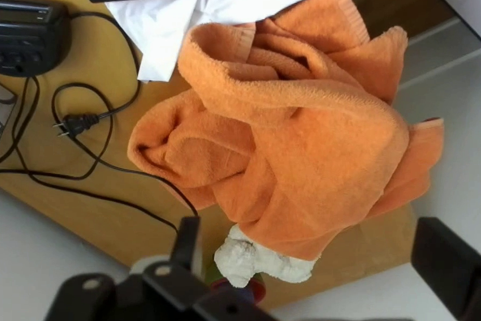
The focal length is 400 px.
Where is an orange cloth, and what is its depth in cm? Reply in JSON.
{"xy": [314, 149], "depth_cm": 41.7}
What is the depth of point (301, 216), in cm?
48.3
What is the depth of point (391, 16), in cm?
119.8
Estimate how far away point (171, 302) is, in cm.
10.1
